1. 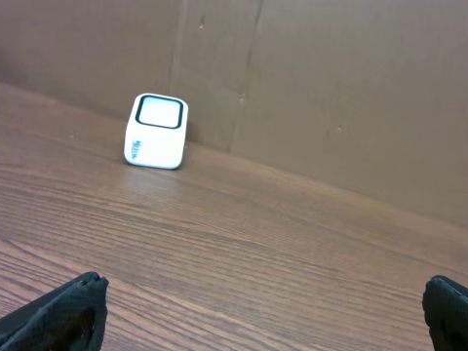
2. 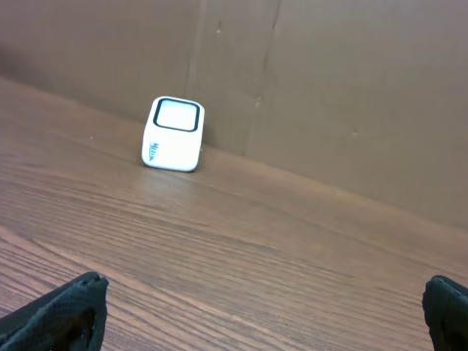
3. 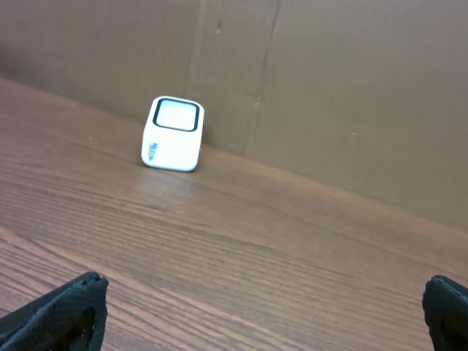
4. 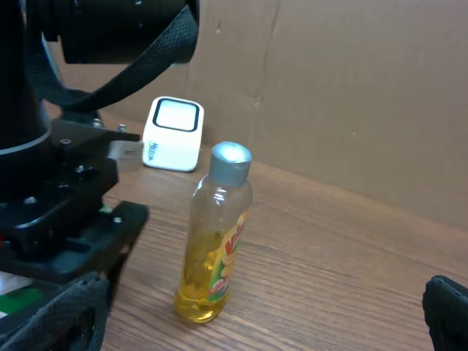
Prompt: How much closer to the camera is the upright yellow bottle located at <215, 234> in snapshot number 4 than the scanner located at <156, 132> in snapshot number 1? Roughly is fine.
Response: 25 cm

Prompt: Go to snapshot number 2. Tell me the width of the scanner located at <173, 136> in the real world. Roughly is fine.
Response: Around 9 cm

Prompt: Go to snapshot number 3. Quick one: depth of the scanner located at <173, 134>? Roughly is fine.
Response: Around 51 cm

